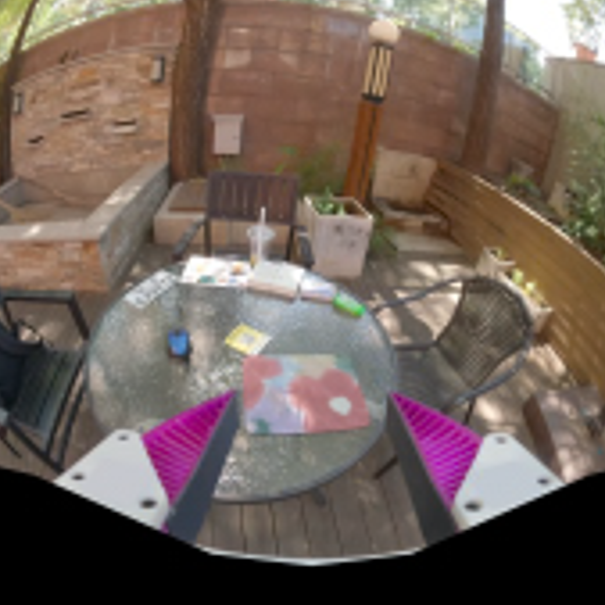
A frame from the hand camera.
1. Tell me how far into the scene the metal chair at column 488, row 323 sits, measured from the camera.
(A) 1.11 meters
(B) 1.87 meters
A
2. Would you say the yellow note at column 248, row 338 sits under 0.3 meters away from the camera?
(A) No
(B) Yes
A
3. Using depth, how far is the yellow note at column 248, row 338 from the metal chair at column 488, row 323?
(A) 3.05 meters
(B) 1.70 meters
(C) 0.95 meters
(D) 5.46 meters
C
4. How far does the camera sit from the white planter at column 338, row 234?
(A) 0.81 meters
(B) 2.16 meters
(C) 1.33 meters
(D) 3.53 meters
B
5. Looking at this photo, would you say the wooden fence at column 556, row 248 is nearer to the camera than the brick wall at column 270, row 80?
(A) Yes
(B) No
A
